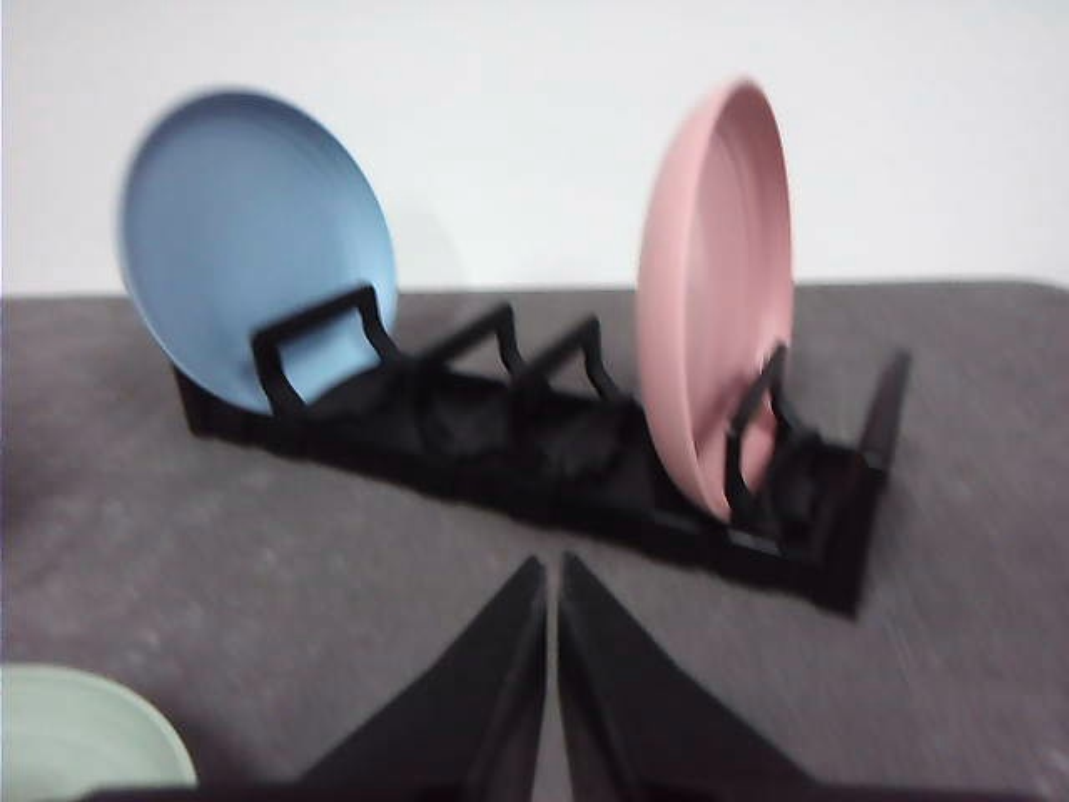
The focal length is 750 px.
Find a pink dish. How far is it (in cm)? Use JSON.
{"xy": [720, 284], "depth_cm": 39.0}
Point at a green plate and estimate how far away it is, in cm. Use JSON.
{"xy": [74, 736], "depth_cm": 26.2}
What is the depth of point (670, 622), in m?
0.322
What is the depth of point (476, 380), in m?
0.502
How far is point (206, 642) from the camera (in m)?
0.319
